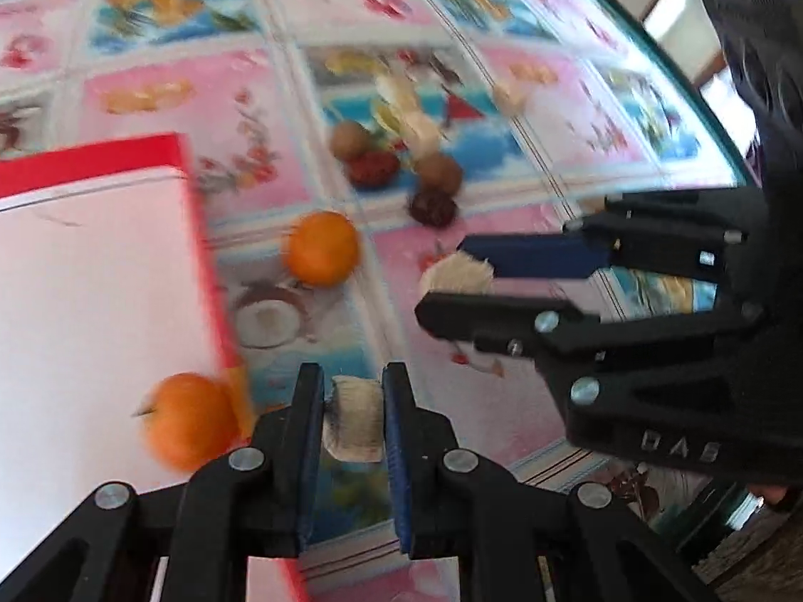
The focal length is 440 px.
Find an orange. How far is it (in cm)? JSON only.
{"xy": [319, 250], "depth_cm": 17.6}
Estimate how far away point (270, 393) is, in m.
0.170
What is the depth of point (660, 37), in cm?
103.5
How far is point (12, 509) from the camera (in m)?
0.114
